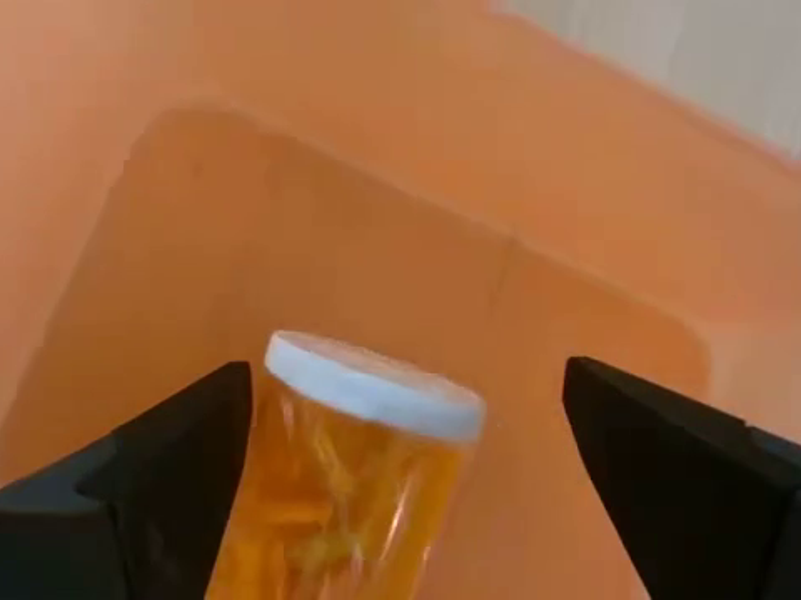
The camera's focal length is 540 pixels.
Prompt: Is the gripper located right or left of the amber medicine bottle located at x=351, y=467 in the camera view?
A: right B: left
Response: A: right

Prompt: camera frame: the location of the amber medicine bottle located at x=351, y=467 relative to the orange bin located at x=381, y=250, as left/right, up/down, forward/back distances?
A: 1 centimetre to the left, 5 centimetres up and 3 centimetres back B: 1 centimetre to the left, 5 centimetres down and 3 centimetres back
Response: B: 1 centimetre to the left, 5 centimetres down and 3 centimetres back

